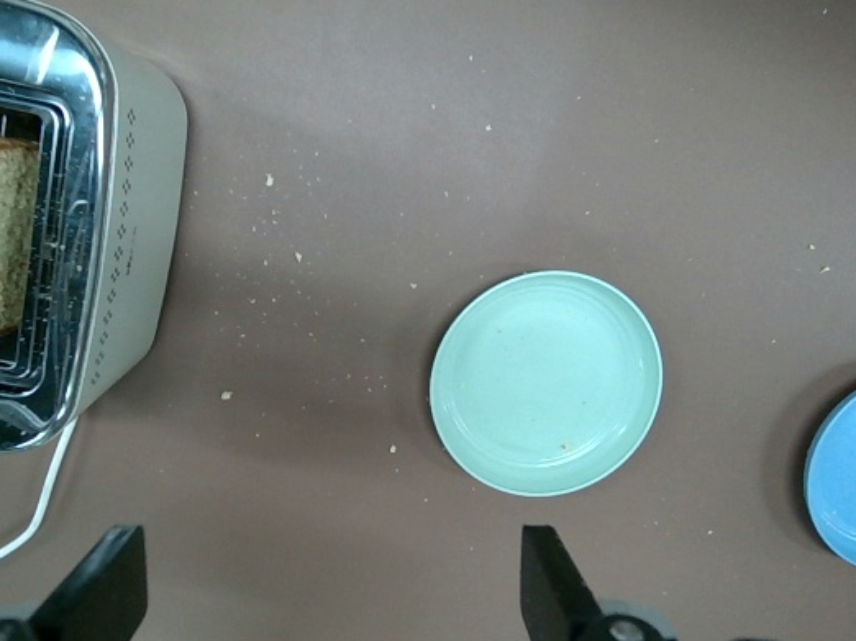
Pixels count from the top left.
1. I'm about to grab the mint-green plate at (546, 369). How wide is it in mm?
200 mm
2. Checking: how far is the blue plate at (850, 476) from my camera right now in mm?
575 mm
